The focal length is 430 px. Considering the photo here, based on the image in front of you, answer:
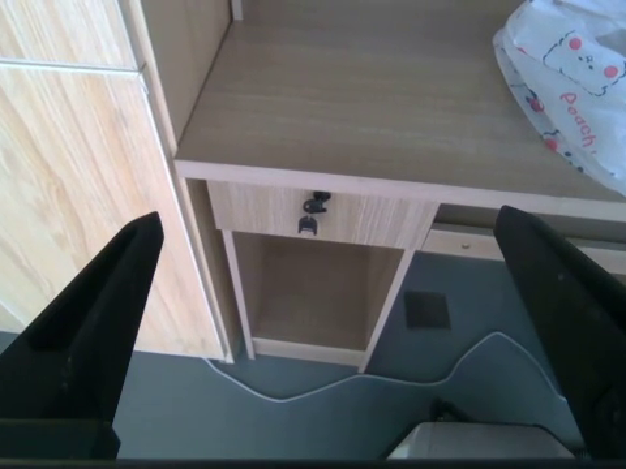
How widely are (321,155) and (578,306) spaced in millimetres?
412

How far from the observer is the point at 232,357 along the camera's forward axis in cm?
105.3

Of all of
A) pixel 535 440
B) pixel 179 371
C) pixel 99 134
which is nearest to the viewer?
pixel 99 134

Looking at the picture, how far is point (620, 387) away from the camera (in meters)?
0.082

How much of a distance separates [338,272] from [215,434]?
515mm

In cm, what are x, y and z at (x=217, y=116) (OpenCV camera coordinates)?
(-12.0, -14.6, 51.6)

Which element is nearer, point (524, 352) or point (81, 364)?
point (81, 364)

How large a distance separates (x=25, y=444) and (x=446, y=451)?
0.824 metres

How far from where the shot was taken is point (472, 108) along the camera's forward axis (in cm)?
55.3

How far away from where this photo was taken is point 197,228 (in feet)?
1.956

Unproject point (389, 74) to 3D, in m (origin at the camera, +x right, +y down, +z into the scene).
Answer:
(0.102, -0.217, 0.581)

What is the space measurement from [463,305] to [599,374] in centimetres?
120.6

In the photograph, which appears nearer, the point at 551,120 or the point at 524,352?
the point at 551,120

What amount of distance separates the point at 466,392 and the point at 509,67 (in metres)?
0.834

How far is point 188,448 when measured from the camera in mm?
1004

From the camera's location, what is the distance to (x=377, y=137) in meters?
0.512

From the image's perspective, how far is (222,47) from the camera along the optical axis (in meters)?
0.593

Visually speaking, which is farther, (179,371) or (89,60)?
(179,371)

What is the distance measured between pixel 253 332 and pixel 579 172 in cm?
75.0

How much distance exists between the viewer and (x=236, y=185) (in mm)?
519

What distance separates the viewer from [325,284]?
1101 mm

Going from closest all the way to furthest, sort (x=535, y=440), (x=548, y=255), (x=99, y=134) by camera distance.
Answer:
(x=548, y=255) < (x=99, y=134) < (x=535, y=440)

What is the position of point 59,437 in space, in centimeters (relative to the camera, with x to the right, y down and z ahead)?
(-3.8, 3.1, 6.0)
